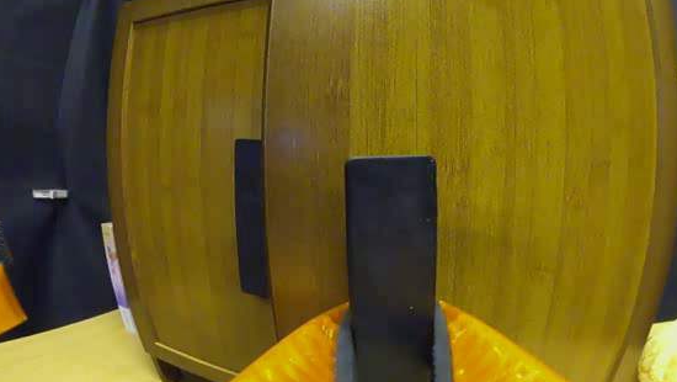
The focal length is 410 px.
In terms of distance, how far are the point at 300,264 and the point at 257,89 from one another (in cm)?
21.8

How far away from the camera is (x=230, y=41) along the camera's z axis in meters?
0.332

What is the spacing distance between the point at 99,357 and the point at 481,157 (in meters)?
0.693

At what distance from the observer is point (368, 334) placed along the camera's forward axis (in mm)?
125

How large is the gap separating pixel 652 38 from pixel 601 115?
0.087 meters

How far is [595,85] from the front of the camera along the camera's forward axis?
177 millimetres

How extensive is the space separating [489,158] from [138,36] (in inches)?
15.86

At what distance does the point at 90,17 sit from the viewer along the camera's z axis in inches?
33.83

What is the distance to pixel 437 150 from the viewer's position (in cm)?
16.7

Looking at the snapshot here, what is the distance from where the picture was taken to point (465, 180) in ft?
0.562

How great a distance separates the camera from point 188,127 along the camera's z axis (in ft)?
1.190

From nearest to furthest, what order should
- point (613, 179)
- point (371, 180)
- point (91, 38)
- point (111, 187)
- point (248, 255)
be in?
point (371, 180) → point (613, 179) → point (248, 255) → point (111, 187) → point (91, 38)

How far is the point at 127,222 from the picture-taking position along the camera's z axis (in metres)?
0.415

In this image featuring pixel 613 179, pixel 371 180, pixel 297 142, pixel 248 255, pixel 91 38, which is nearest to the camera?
pixel 371 180

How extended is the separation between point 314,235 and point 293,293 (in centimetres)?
3.2

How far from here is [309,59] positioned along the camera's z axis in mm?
148

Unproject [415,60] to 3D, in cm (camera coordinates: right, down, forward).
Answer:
(3.3, -6.3, 15.9)

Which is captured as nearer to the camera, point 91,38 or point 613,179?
point 613,179

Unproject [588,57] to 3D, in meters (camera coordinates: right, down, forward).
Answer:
(0.138, -0.080, 0.174)

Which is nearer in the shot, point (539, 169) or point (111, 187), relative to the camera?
point (539, 169)

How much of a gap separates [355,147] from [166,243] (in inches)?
12.68

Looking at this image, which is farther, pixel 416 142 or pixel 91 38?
pixel 91 38

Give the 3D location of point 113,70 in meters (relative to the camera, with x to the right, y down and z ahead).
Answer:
(-0.268, -0.143, 0.388)
